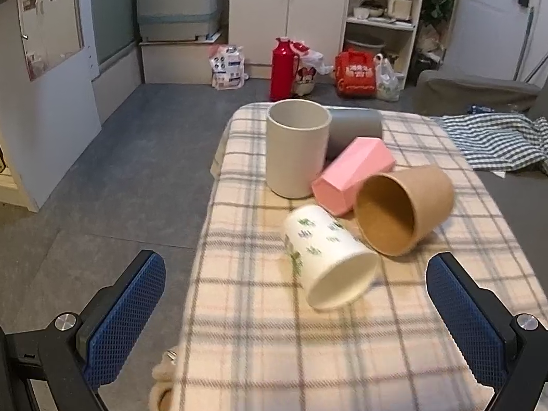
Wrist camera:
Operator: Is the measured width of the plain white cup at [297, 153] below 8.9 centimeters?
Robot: Yes
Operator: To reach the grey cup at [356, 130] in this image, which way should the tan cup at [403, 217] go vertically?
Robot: Up
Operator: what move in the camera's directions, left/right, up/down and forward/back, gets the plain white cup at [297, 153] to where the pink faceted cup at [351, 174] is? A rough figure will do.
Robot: 6 centimeters right, 2 centimeters down and 1 centimeter forward
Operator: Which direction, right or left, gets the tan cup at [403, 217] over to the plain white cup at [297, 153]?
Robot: Left
